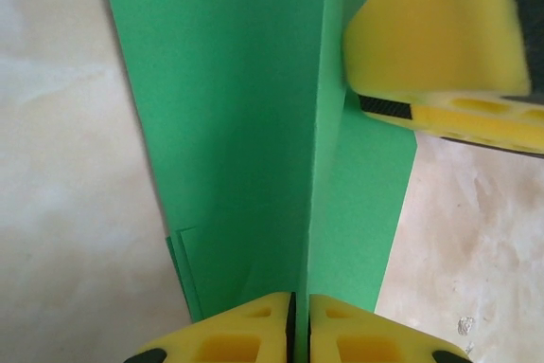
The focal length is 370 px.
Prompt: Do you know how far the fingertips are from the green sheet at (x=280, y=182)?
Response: Looks like 35 mm.

